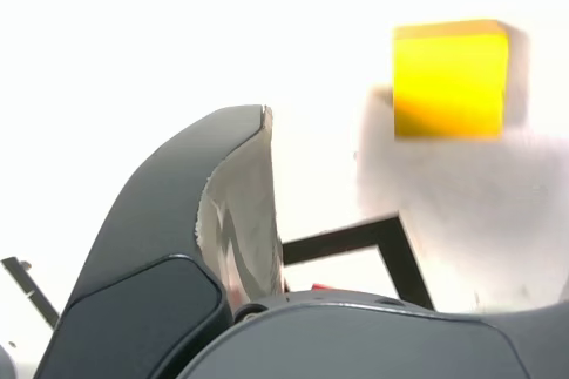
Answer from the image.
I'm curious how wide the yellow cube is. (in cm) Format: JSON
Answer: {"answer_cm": 4.4}
